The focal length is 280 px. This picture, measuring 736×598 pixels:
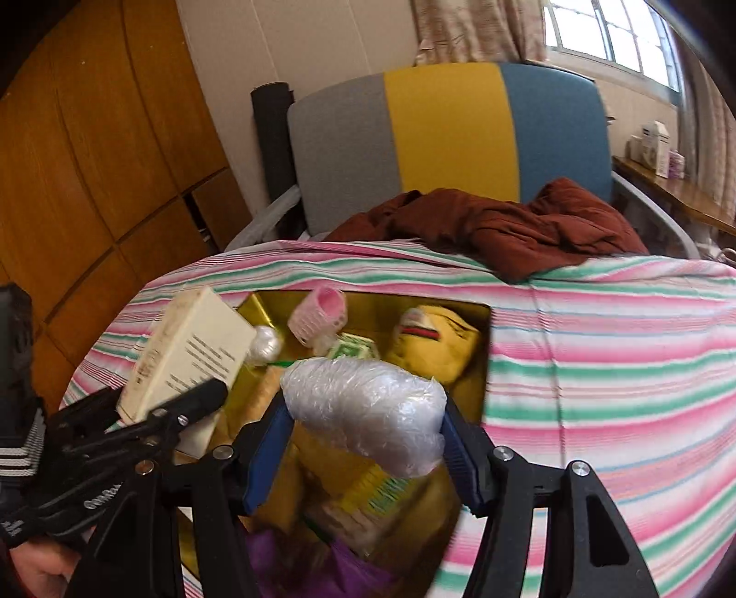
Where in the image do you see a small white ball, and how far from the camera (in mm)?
(267, 345), 276 mm

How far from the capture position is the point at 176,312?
6.19 inches

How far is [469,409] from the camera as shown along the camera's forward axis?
0.688 feet

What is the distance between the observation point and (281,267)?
0.46m

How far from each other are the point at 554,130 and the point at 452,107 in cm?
32.9

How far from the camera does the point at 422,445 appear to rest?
85mm

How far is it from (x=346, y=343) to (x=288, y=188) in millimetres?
992

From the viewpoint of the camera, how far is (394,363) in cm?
21.7

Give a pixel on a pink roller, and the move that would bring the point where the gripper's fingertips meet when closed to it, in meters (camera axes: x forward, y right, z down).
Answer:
(320,315), offset (0.129, -0.039, -0.041)

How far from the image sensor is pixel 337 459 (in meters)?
0.17

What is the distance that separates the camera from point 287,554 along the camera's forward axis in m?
0.13

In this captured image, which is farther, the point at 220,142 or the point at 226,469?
the point at 220,142

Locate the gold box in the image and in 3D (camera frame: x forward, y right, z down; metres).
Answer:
(258, 308), at (0.336, -0.129, -0.015)

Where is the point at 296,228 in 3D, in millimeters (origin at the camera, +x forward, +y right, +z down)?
(1110, -270, -385)

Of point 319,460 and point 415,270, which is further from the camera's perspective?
point 415,270

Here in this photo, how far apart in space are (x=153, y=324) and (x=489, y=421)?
60.8 centimetres

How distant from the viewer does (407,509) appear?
0.15 m

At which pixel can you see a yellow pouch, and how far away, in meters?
[437, 341], 0.209 meters

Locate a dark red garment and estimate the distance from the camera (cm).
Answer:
(497, 226), 31.0 cm

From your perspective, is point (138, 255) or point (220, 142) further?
point (220, 142)

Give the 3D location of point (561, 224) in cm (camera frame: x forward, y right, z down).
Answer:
(32.0, 29.3, -14.2)

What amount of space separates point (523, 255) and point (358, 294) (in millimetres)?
202
